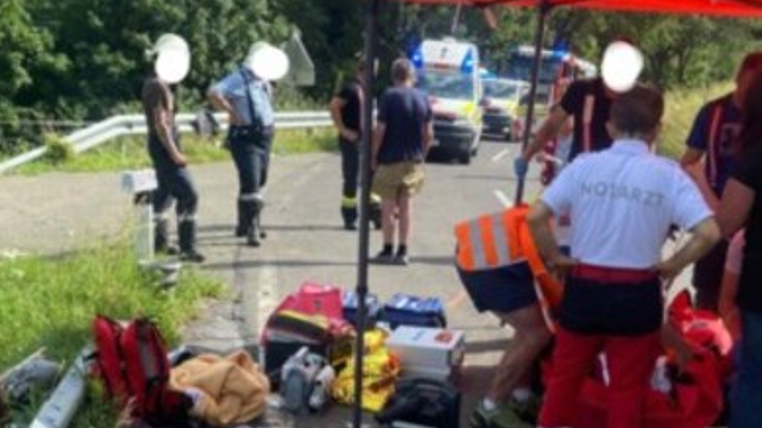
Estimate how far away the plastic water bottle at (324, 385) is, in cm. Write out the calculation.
Endpoints: (326, 365), (318, 412)
Physical size ≈ 26.1 cm
Apparent size = √((326 - 318)² + (412 - 365)²) = 48 px
Focal length ≈ 1140 px
Depth = focal length × physical size / apparent size = 1140 × 26.1 / 48 = 619.9 cm
